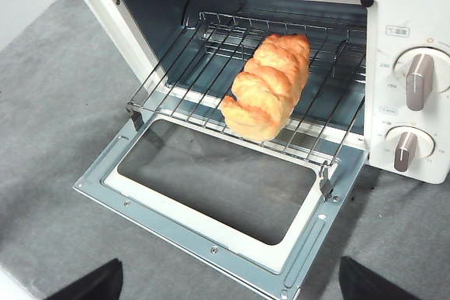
The oven at x=247, y=205 appears at a camera distance of 39 centimeters.
To grasp the bread at x=269, y=84, the gripper must open about 6 centimeters.
From one end to the other, the bread at x=269, y=84 is roughly 11 centimeters.
